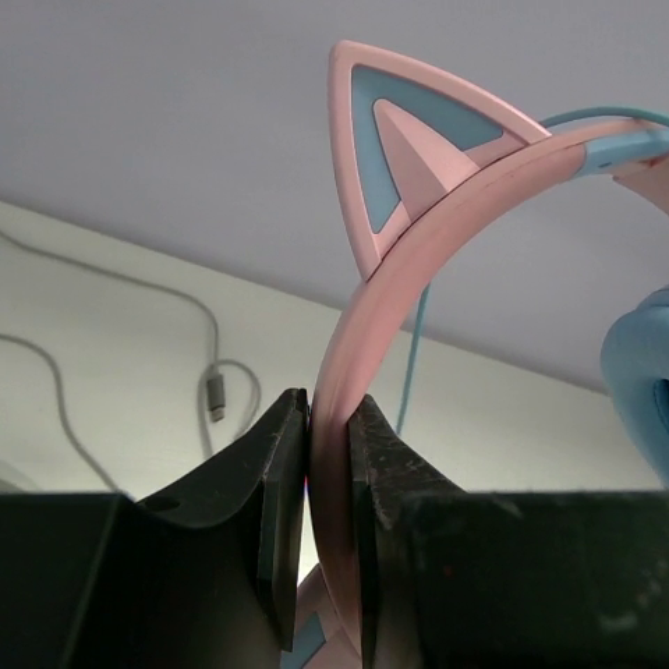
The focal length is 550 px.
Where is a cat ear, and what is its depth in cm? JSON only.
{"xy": [416, 128], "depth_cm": 12.0}
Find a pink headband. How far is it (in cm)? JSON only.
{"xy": [455, 191], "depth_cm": 11.9}
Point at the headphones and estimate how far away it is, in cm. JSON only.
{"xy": [434, 156], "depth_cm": 12.0}
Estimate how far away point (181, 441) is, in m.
0.496
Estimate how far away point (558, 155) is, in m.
0.120
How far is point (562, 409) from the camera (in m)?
0.783
